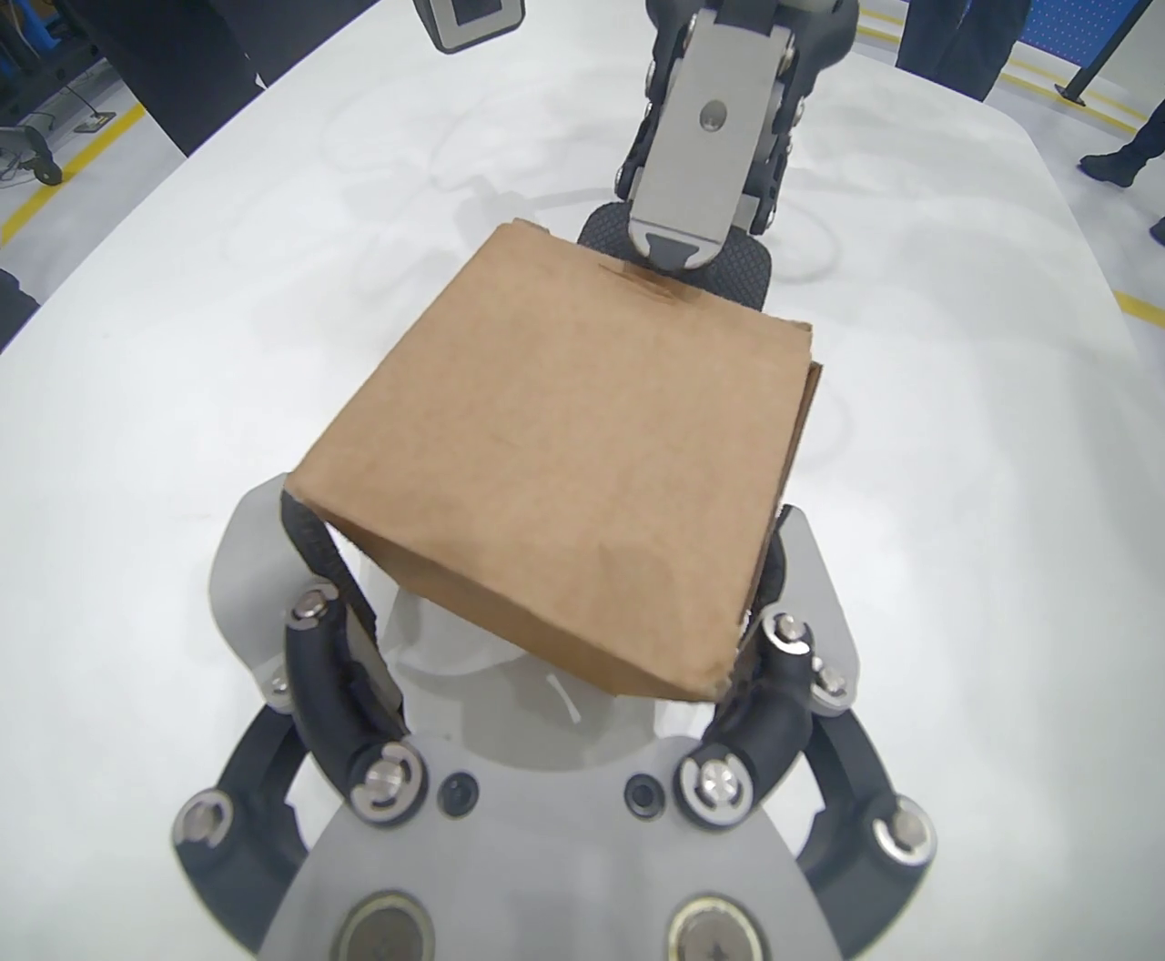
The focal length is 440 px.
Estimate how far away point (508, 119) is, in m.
0.264
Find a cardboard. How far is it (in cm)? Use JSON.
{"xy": [568, 459], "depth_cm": 8.3}
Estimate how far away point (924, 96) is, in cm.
35.1
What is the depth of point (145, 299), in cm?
18.6
